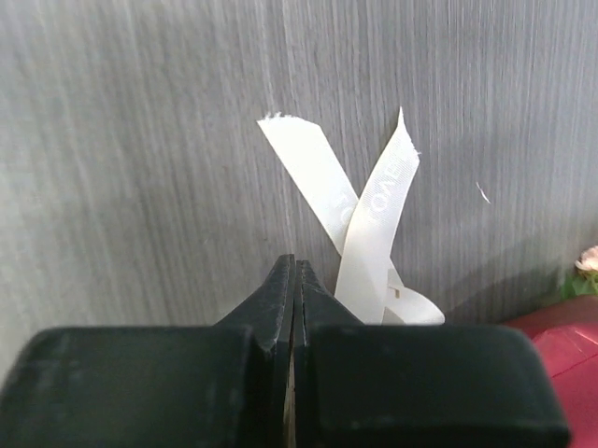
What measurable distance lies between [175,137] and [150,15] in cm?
4.3

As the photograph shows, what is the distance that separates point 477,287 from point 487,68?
0.149m

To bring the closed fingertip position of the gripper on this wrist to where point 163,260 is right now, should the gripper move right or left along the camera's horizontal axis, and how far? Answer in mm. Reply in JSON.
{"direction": "left", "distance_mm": 52}

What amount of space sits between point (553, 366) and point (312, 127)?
19.6 cm

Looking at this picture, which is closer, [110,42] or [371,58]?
[110,42]

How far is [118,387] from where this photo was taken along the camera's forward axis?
0.031m

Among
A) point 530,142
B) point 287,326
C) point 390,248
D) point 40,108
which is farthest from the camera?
point 530,142

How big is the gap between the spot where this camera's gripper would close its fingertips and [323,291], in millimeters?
46

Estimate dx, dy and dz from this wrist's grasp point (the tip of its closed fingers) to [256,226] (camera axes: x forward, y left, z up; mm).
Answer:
(16, 17, 17)

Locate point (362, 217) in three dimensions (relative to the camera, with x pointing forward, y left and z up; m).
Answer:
(0.195, -0.033, 0.003)

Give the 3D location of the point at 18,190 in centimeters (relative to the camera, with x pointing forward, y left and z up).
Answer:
(11.9, 9.3, 1.1)

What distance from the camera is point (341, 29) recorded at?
168mm

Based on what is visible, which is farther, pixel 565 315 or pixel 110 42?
pixel 565 315

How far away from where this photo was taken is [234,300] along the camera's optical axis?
16.7 centimetres

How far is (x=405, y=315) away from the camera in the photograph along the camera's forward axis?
21.6 cm

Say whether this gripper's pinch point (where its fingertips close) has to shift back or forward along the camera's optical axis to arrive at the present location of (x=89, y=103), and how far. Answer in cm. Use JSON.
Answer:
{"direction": "back", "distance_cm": 2.5}

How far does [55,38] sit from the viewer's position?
116mm

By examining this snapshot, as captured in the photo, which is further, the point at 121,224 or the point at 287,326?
the point at 121,224

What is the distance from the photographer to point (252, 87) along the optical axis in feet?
0.499

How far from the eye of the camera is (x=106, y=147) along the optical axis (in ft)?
0.424

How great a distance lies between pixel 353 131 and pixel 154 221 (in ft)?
0.338

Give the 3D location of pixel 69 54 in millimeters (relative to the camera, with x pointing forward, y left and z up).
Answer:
(119, 76, 56)

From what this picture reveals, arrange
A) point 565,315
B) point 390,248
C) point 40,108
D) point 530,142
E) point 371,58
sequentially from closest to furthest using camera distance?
1. point 40,108
2. point 371,58
3. point 390,248
4. point 565,315
5. point 530,142

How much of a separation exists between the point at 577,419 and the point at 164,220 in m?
0.240

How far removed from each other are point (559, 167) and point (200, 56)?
11.41 inches

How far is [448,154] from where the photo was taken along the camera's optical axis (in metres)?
0.221

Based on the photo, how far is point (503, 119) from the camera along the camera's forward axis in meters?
0.242
